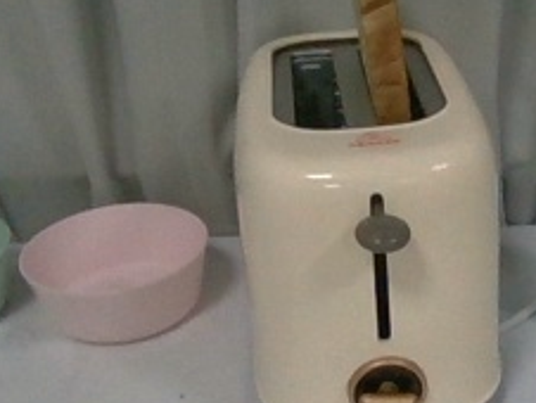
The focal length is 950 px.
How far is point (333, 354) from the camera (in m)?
0.460
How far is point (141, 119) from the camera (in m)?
0.626
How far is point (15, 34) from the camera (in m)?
0.602
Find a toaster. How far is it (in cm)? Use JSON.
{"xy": [371, 221], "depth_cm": 41.4}
